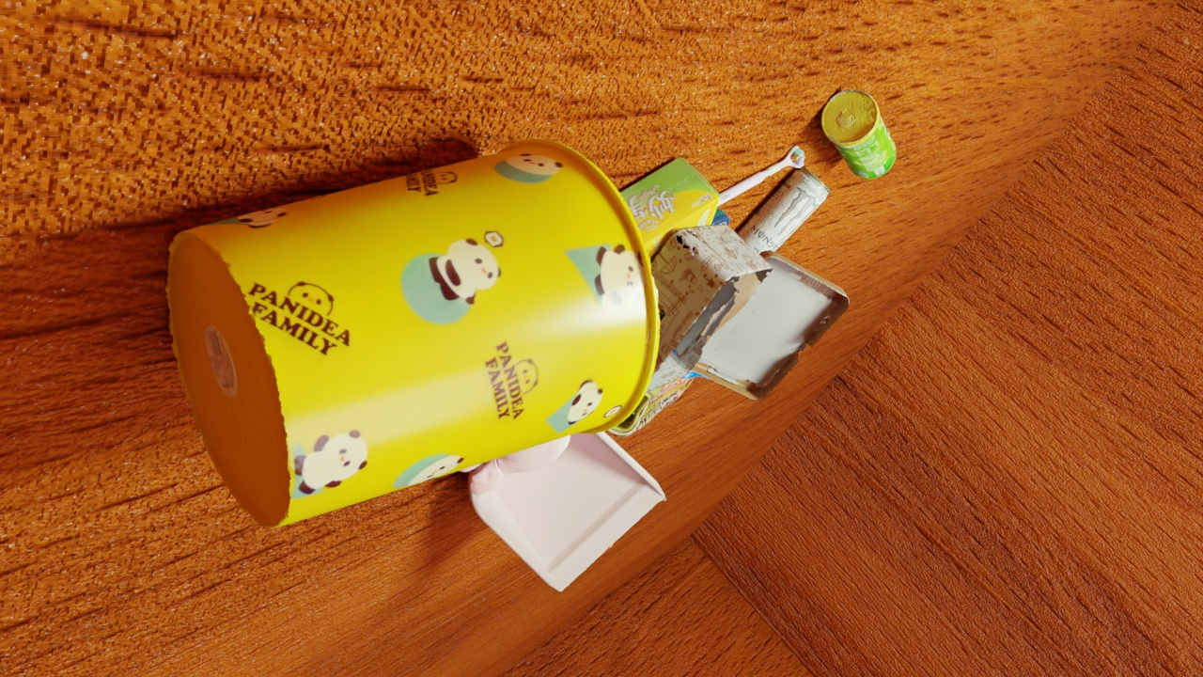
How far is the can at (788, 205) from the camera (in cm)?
121.2
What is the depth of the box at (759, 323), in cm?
97.5
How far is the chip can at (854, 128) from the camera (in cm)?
117.9
